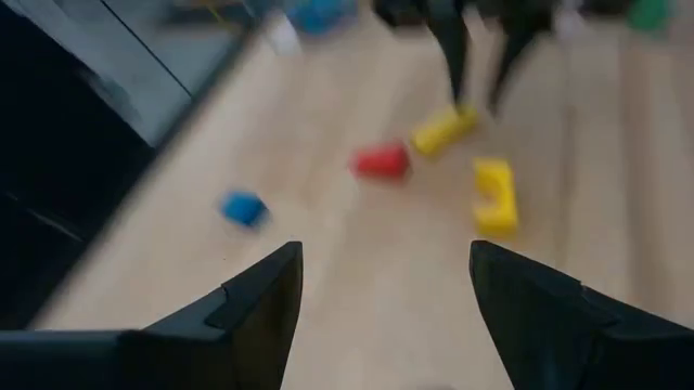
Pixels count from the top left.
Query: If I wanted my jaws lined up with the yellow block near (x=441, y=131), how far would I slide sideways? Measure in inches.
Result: 3.3 inches to the right.
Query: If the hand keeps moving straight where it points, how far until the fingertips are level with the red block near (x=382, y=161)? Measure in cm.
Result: Approximately 25.0 centimeters.
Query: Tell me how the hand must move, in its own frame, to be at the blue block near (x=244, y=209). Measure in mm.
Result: 121 millimeters to the left, then 79 millimeters down, then 242 millimeters forward.
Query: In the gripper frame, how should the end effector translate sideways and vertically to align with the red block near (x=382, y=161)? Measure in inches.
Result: 0.8 inches to the right, then 1.2 inches down.
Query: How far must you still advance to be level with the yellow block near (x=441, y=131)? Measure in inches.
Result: Approximately 10.7 inches.
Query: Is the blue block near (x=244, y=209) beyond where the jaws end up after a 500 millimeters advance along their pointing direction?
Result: No.
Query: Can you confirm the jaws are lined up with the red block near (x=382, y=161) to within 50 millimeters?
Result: Yes.
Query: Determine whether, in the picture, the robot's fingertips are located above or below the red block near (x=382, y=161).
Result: Below.
